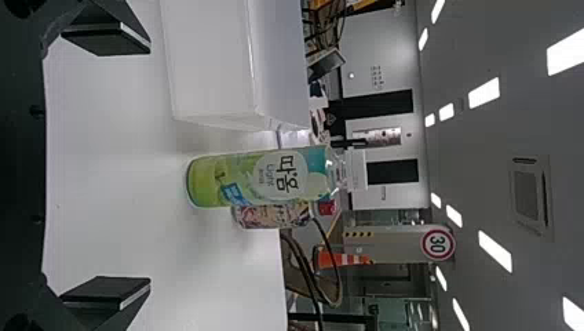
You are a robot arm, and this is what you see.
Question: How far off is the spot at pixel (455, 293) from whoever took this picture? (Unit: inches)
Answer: Around 289.1 in.

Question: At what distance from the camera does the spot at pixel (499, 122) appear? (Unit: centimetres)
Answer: Roughly 415.7 cm from the viewpoint.

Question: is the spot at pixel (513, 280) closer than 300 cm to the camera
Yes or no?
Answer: No.

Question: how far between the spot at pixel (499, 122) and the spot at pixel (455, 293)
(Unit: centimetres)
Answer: Looks like 506.2 cm.

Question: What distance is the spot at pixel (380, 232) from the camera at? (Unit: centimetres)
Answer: Estimated at 787.3 cm.

